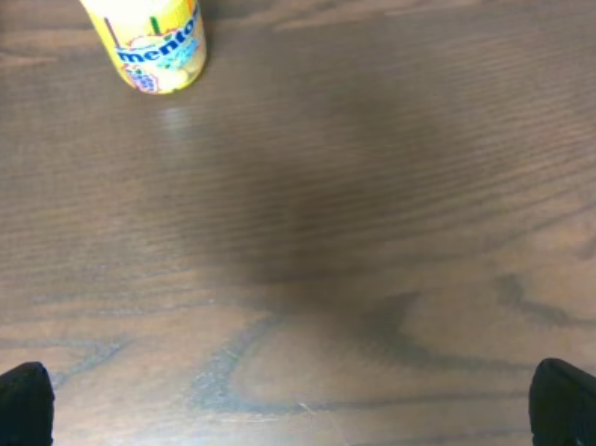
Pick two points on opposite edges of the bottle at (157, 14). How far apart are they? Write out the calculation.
Real size ≈ 5.2 cm
Edges: (95, 27), (198, 7)
Apparent size = √((198 − 95)² + (27 − 7)²) = 105 px
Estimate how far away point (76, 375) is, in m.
0.252
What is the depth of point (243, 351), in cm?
25.8
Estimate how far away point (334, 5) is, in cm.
32.1
